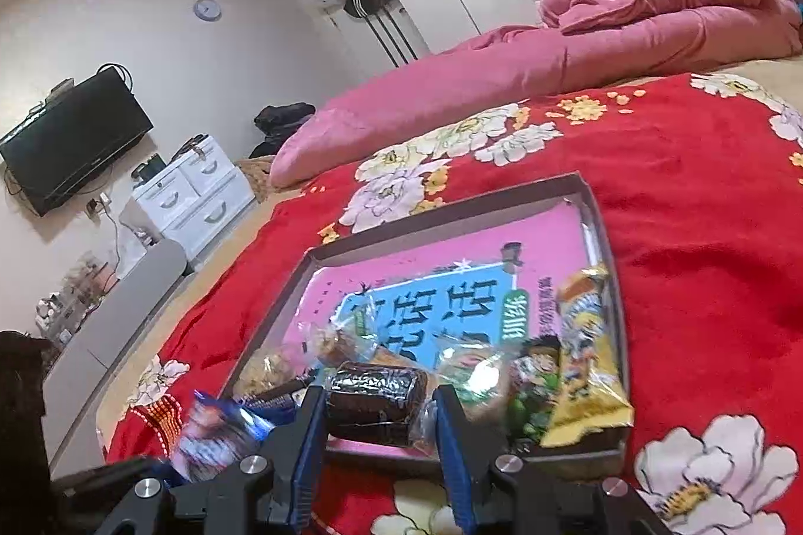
Teleop here, how wide is the dark wrapped cake at column 372, row 401 so I can set the jaws? No need to be exact. -> about 3 cm
Do you think the snack box at column 444, row 219 or the dark wrapped cake at column 372, row 401 is closer to the camera? -> the dark wrapped cake
What's the length of the vector from the snack box at column 444, row 219 to the dark wrapped cake at column 372, row 401? No need to be exact. -> about 25 cm
